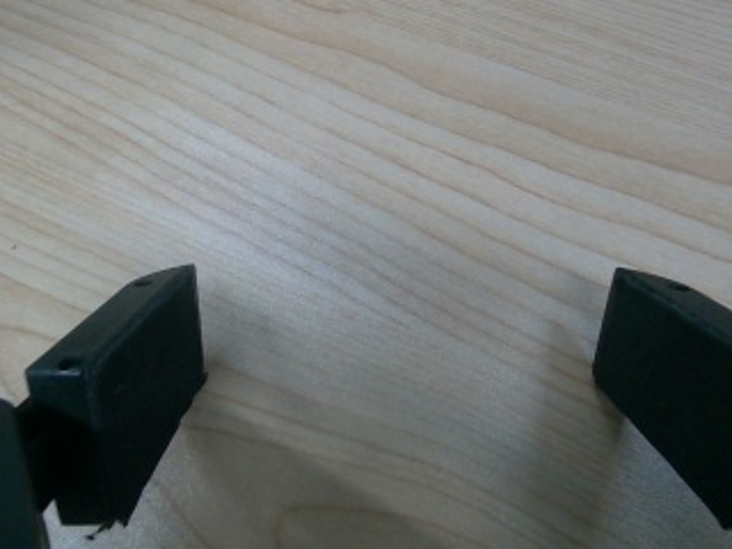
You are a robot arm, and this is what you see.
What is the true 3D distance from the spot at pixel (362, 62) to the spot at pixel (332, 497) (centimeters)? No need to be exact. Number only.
11
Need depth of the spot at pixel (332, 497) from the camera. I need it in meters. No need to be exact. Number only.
0.09
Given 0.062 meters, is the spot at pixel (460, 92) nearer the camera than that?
no
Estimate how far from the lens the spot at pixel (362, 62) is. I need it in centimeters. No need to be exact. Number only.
14
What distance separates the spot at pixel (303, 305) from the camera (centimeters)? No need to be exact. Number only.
11
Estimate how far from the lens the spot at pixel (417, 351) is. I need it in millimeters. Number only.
103
